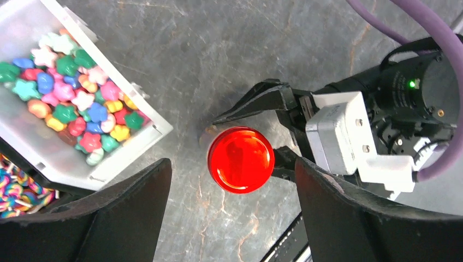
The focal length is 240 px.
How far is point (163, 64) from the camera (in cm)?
31.1
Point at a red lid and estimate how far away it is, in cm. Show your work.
Pixel: (240, 156)
Edge pixels: (217, 183), (264, 136)
Size in the image = sqrt((264 - 217)^2 + (183 - 136)^2) = 66 px
Physical size ≈ 6.1 cm
Distance = focal length * physical size / size in the image = 240 * 6.1 / 66 = 22.2 cm
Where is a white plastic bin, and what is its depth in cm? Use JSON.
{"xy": [33, 17], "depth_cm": 22.7}
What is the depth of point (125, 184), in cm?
9.9
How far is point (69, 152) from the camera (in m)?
0.273
